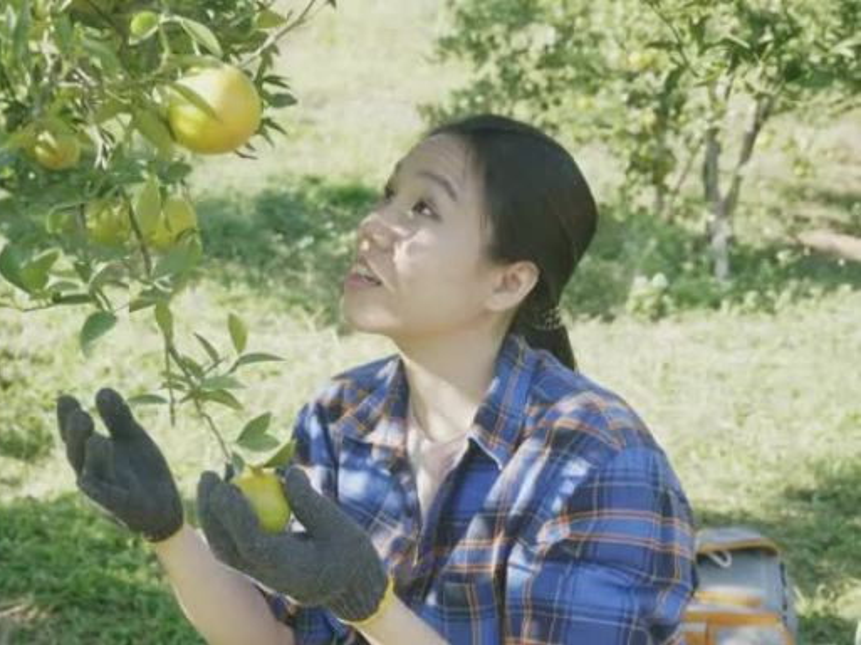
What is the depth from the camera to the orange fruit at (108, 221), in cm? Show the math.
Opposite edges: (85, 224), (130, 224)
Physical span across the view ≈ 3.8 cm
Span in the image = 130 - 85 = 45 px
Focal length ≈ 1450 px
Distance = focal length · physical span / span in the image = 1450 · 3.8 / 45 = 122.4 cm
